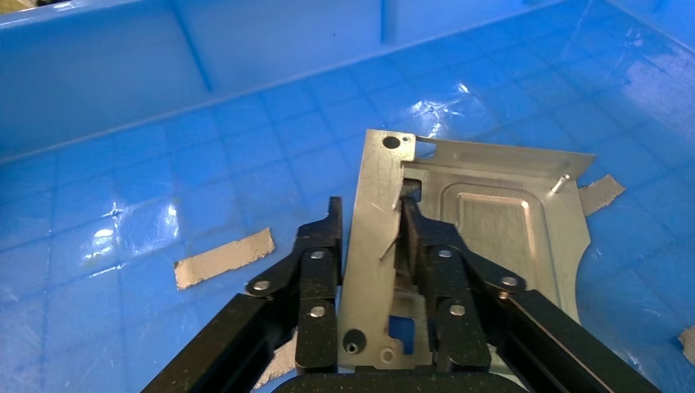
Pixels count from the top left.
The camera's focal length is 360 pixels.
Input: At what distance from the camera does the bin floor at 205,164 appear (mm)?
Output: roughly 313 millimeters
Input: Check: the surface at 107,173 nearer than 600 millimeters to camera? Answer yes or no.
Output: yes
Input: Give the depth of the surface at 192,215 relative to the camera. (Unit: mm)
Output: roughly 281 millimeters
